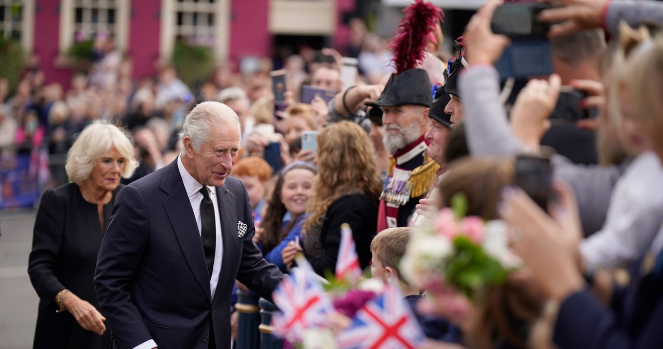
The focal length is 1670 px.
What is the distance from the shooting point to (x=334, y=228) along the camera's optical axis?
1098 cm

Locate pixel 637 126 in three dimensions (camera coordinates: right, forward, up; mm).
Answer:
(792, 4316, 124)

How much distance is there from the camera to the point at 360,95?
513 inches

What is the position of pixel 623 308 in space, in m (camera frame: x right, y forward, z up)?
(0.76, 4.34, -0.35)

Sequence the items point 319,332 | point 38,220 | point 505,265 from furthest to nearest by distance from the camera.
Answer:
point 38,220, point 319,332, point 505,265

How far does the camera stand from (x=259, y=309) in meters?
12.0

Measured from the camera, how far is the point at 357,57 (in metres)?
40.6

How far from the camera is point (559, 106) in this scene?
547cm

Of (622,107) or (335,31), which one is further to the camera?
(335,31)

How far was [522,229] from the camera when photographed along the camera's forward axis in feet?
14.0

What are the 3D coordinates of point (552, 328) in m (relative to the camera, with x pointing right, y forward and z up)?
(0.56, 4.23, -0.39)

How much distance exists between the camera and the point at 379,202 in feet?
37.8

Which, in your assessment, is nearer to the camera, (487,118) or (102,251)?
(487,118)

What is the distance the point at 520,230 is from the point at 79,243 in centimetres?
707

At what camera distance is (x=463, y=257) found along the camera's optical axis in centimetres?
414

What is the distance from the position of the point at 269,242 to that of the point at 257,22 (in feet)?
134

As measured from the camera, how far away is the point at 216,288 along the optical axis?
9.06m

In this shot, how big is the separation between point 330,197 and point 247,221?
1523 millimetres

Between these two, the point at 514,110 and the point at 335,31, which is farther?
the point at 335,31

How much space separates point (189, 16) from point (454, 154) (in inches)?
1918

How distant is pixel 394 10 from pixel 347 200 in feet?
130

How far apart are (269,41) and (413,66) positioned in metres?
42.5

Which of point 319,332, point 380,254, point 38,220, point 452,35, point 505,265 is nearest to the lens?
point 505,265
